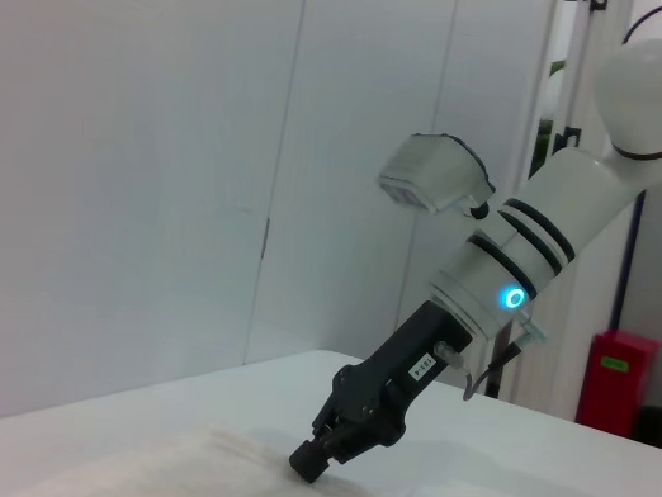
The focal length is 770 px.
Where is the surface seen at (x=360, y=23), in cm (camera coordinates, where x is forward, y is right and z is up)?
(90.1, 3.4, 26.0)

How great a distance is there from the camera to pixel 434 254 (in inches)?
48.72

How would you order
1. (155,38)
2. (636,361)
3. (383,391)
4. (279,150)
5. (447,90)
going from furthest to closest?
(636,361)
(447,90)
(279,150)
(155,38)
(383,391)

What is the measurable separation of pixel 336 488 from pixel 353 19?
55.5 centimetres

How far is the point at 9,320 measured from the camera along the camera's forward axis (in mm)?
544

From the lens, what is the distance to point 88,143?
22.73 inches

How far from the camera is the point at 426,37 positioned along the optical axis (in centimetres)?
106.5

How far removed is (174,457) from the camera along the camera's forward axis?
21.17 inches

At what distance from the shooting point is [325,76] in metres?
0.853

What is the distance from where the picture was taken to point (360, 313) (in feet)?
3.414

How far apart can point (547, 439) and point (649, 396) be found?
258.8cm

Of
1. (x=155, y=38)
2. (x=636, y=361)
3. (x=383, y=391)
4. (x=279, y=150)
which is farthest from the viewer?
(x=636, y=361)

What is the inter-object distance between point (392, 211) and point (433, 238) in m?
0.172

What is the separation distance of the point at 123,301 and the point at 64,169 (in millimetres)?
129

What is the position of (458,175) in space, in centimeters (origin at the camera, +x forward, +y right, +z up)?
(43.6, 7.1, 4.1)

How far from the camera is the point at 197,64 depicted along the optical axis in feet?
2.189

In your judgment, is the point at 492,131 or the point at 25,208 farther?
the point at 492,131

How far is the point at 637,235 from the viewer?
3.164 metres

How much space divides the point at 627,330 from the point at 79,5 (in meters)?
2.983

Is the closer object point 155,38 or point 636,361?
point 155,38

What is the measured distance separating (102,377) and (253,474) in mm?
181

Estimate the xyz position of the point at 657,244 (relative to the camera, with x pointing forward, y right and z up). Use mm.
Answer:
(3120, 1288, 17)
